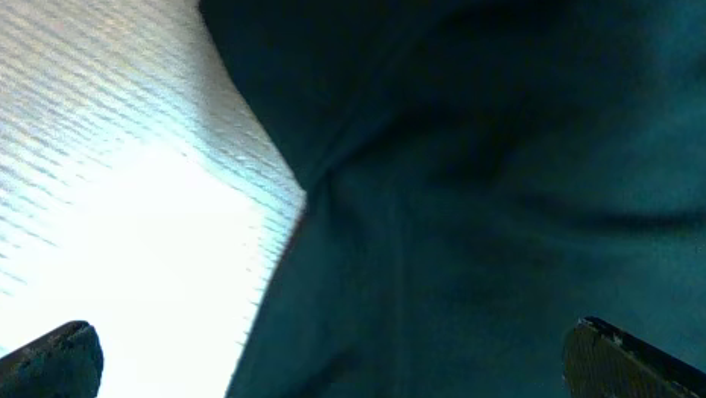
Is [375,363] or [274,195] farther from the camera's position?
[375,363]

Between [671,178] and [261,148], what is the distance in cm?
17.2

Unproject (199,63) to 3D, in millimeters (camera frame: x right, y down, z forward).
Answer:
(-54, -48, 170)

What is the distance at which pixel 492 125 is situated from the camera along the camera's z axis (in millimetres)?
194

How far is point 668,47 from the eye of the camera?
7.71 inches

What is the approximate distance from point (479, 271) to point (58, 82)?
176mm

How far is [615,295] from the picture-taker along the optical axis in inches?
8.80

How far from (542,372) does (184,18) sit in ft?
0.688

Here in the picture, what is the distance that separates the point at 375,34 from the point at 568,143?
0.296 ft

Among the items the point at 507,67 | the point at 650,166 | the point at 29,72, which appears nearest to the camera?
the point at 29,72

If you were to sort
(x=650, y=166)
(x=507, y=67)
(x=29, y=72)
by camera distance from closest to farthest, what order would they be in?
(x=29, y=72), (x=507, y=67), (x=650, y=166)

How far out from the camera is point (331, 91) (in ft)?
0.593

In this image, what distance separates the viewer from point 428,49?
18.2 cm

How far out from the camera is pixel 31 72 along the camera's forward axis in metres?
0.162

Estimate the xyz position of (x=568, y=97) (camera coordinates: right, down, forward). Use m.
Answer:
(0.085, -0.040, 0.195)

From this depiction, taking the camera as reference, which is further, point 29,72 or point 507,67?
point 507,67

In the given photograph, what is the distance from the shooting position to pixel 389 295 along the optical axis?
20.7 cm

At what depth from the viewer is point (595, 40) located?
0.191m

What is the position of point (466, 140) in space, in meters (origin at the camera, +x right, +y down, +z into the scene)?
(0.044, -0.023, 0.194)

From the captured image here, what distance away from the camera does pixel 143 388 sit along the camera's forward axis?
200 mm

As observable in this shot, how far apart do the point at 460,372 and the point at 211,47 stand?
17.0 cm

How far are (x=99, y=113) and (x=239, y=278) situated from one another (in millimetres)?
80

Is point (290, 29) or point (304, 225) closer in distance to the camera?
point (290, 29)
